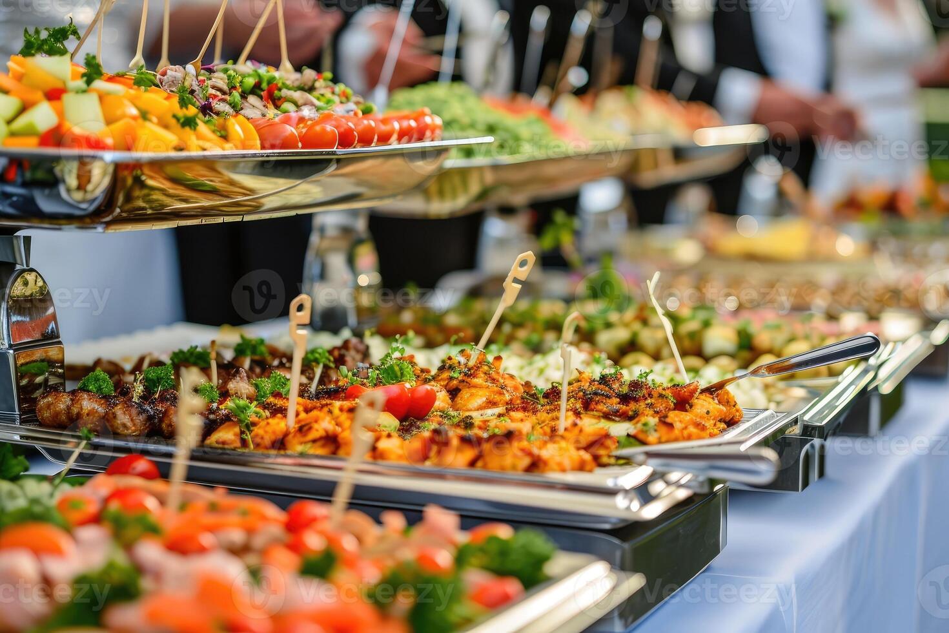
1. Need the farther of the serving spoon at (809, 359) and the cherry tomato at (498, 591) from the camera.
serving spoon
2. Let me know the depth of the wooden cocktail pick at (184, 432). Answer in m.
0.764
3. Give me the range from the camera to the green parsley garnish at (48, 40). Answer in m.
0.921
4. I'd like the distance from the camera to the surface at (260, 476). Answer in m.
0.877
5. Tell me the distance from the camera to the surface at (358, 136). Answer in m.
1.022
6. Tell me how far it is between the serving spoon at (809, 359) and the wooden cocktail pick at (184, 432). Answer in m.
0.441
